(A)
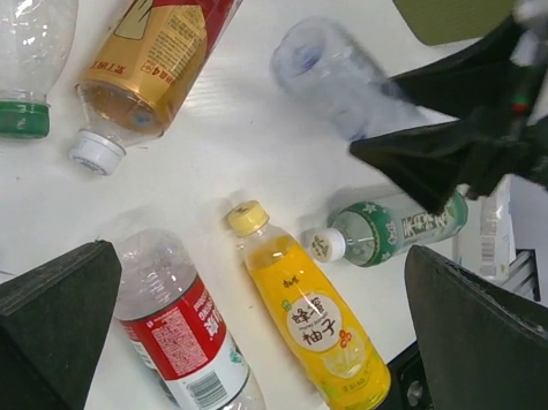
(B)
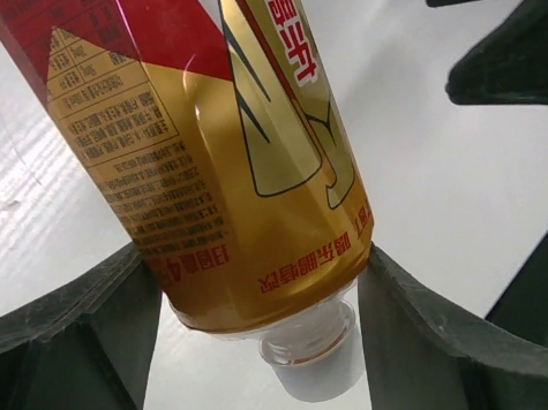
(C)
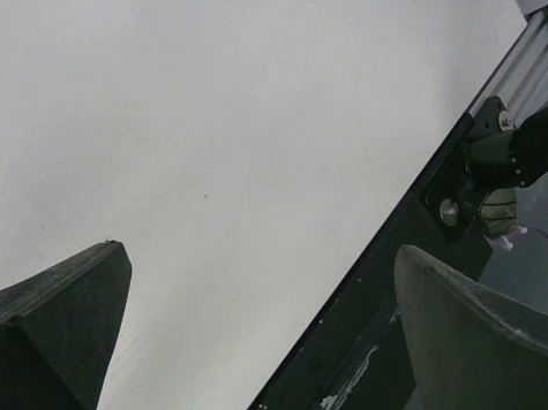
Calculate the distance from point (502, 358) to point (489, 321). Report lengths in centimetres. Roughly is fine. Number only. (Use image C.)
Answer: 1
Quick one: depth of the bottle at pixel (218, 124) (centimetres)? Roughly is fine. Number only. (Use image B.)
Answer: 10
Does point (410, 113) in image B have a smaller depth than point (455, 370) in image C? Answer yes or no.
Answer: No.
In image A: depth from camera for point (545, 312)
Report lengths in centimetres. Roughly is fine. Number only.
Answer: 9
